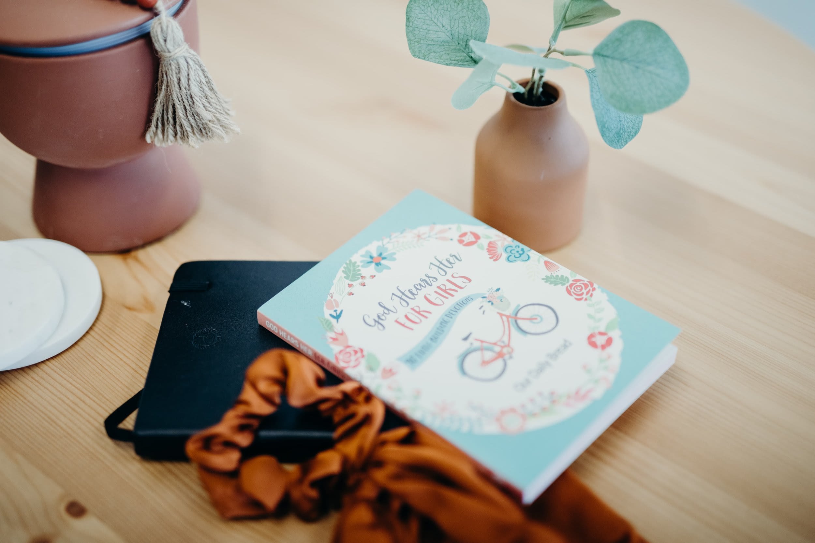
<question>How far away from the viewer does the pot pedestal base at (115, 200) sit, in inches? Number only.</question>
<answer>20.1</answer>
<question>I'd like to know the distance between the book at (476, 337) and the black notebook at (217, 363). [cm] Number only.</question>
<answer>12.7</answer>
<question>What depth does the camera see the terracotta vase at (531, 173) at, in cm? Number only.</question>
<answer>47.8</answer>
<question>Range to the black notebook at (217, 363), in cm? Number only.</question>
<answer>44.4</answer>
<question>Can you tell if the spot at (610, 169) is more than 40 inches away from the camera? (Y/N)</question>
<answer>N</answer>
